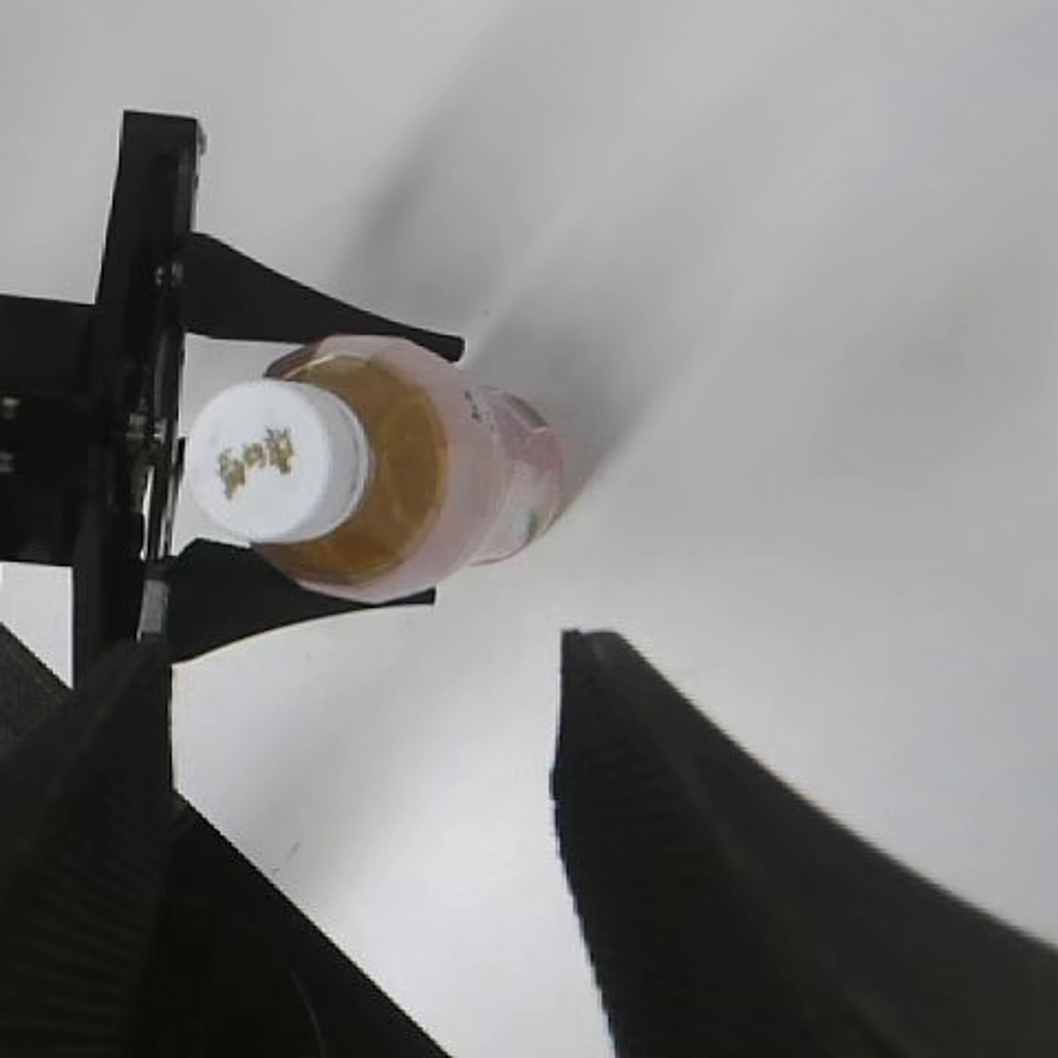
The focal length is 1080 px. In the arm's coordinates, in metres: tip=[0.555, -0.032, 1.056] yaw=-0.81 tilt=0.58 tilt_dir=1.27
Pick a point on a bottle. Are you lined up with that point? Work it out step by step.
Bottle: at (437, 472)
Going straight down, the gripper lands at: (587, 615)
Gap right in the picture: about -0.019 m
Gap up in the picture: about 0.039 m
Picture right, in the arm's axes = (cos(yaw), sin(yaw)) = (cos(-0.81), sin(-0.81)) = (0.689, -0.724)
Picture up, in the arm's axes = (-sin(yaw), cos(yaw)) = (0.724, 0.689)
Move = gap right * picture right + gap up * picture up = -0.019 * (0.689, -0.724) + 0.039 * (0.724, 0.689) = (0.015, 0.041) m
New position = tip + move = (0.555, -0.032) + (0.015, 0.041) = (0.570, 0.009) m
Length of the move = sqrt(0.015^2 + 0.041^2) = 0.044 m
Lined up (within 0.02 m)? 0.044 >= 0.02, so no
